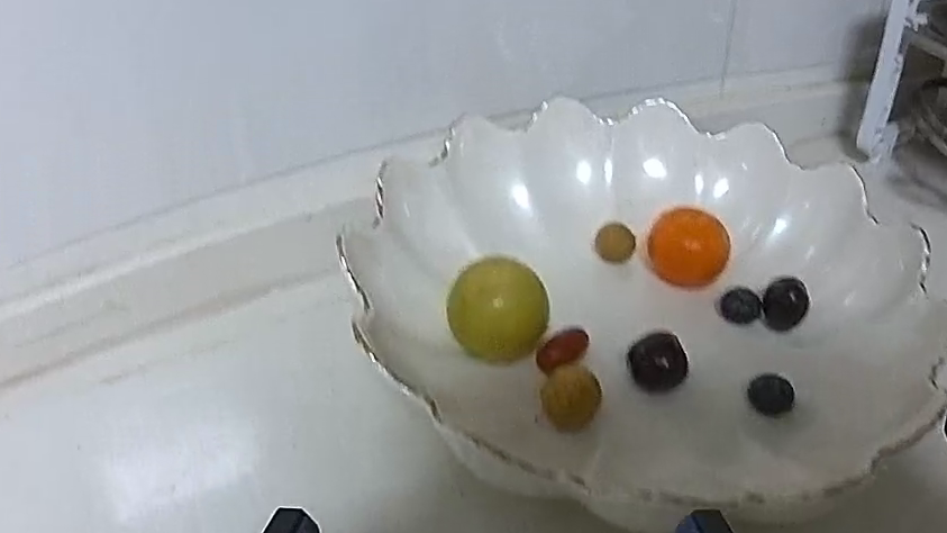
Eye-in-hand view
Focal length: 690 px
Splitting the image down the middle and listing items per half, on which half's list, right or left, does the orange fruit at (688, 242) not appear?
left
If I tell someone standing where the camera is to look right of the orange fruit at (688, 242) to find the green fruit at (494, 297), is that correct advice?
no
